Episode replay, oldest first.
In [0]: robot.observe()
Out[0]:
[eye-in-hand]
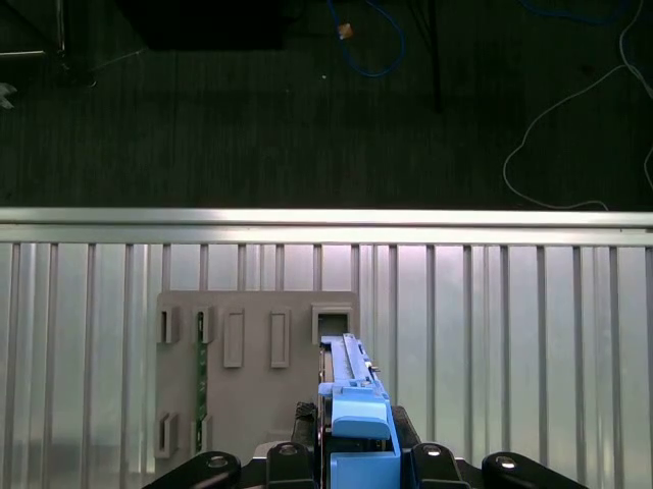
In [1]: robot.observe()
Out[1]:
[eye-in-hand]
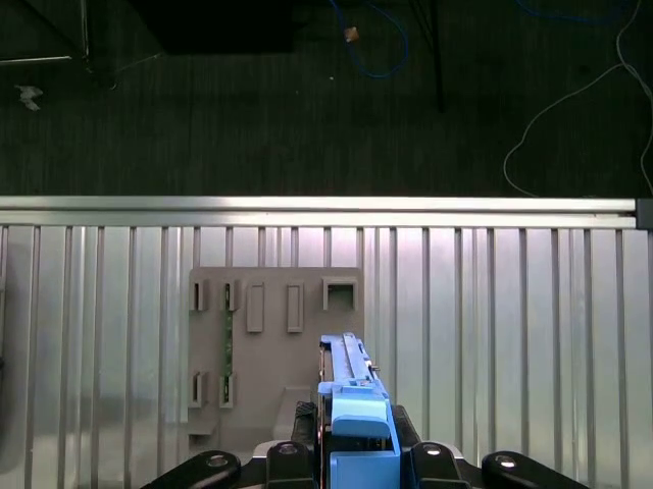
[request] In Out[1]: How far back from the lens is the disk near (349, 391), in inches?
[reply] 5.3
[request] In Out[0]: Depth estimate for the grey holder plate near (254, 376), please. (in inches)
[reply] 16.1
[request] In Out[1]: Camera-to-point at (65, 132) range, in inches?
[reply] 52.4
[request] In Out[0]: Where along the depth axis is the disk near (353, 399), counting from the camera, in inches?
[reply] 5.0
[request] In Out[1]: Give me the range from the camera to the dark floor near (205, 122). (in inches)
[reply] 52.5
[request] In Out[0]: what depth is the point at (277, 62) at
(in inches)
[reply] 50.1
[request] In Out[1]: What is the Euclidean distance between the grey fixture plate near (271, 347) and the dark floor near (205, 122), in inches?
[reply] 42.0
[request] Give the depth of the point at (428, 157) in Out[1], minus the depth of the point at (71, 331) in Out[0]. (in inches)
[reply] 36.0
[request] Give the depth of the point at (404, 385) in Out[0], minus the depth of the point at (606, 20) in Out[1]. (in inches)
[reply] -36.9
